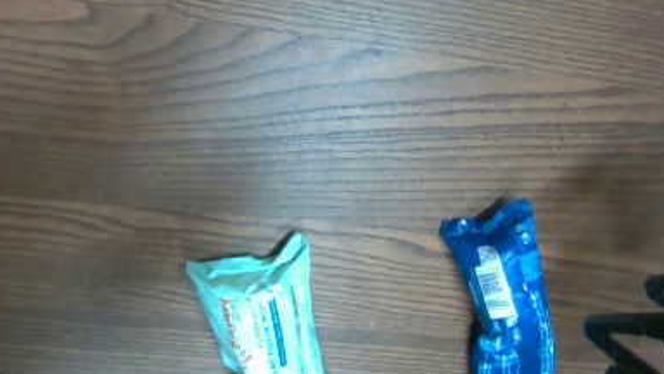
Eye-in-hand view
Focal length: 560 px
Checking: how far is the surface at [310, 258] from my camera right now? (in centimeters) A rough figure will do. 38 cm.
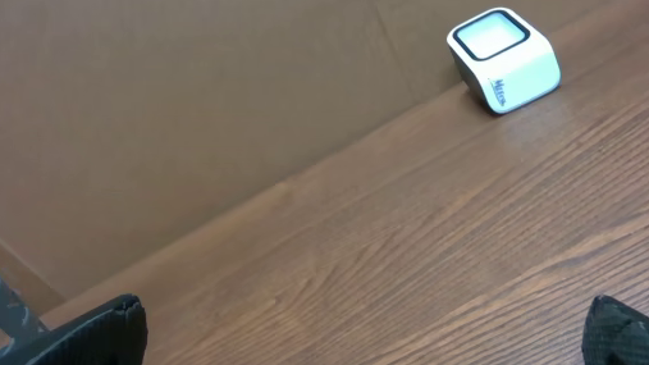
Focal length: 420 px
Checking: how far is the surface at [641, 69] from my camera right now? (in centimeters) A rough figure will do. 41 cm.
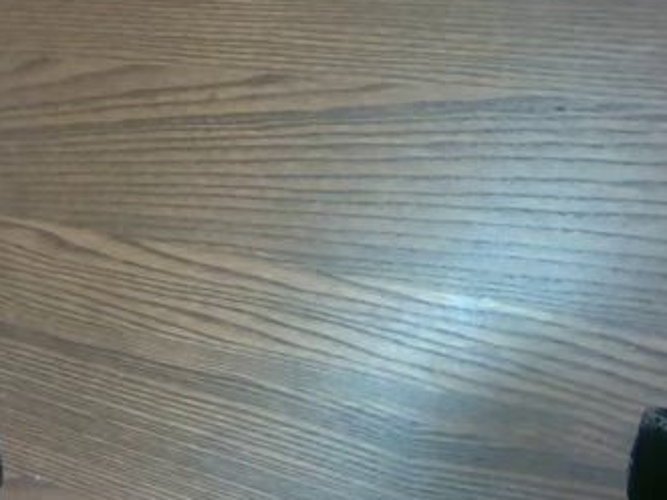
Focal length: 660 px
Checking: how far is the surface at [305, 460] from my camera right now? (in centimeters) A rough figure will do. 38 cm.
